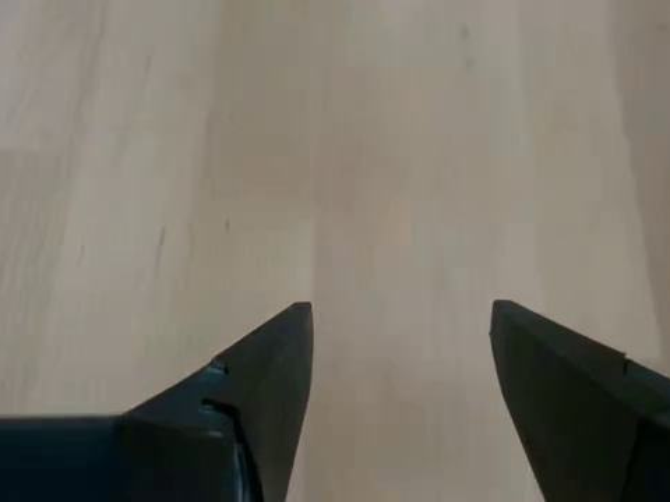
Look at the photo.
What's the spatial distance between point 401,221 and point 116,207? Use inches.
~4.4 in.
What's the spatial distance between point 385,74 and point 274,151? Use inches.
~2.5 in.
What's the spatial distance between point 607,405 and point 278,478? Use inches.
~2.2 in.
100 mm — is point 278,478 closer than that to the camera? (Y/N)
Y.
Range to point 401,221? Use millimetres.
~184 mm.
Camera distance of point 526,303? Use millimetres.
~178 mm.
